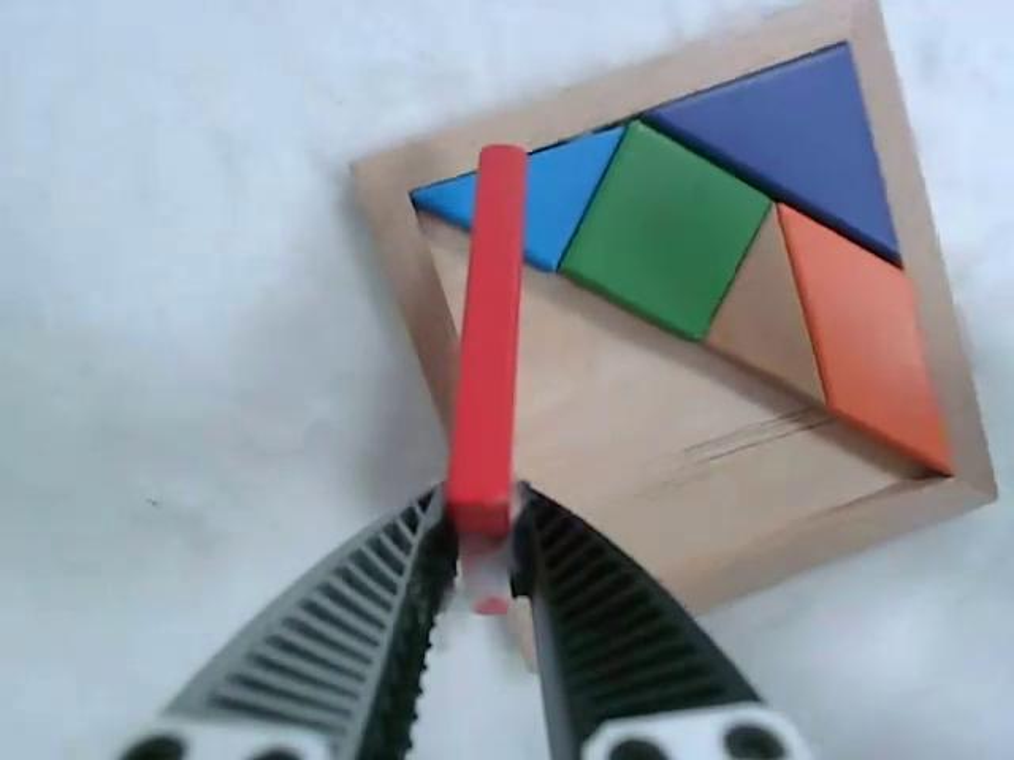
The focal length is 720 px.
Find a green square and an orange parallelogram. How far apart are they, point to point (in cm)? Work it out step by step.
Green square: pixel (666, 227), depth ≈ 14.3 cm
Orange parallelogram: pixel (864, 333), depth ≈ 14.9 cm
Difference across the image ≈ 4.7 cm
Depth difference = 14.9 - 14.3 = 0.6 cm
Total distance = √(difference across the image² + depth difference²) = √(4.7² + 0.6²) = 4.7 cm
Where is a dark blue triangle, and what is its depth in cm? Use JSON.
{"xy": [785, 135], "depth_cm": 14.0}
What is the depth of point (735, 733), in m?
0.077
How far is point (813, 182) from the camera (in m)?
0.142
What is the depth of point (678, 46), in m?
0.140
